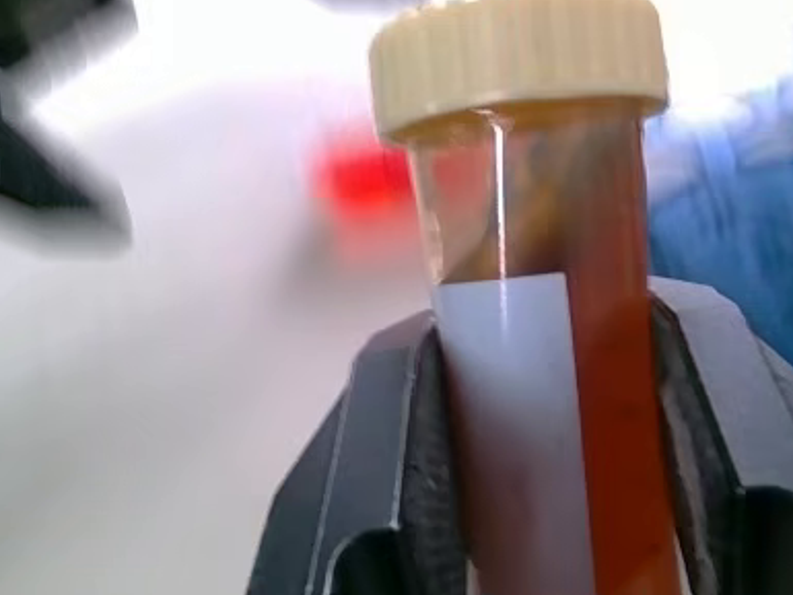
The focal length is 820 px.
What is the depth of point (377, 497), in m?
0.065
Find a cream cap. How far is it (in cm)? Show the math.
Location: (557, 44)
Edge pixels: (372, 76), (661, 44)
Size in the image = √((661 − 372)² + (76 − 44)²) = 291 px
True size ≈ 3.0 cm
Distance from the camera = focal length × true size / size in the image = 820 × 3.0 / 291 = 8.5 cm
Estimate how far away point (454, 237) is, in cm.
8.3
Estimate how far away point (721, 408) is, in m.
0.068
